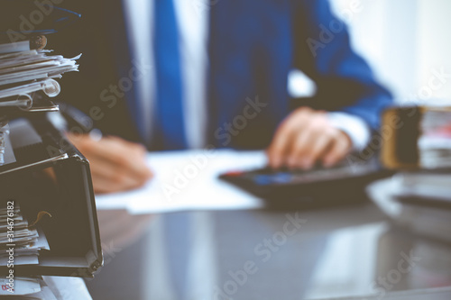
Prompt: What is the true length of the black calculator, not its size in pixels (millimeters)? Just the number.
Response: 197

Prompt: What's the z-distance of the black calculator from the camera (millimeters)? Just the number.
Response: 606

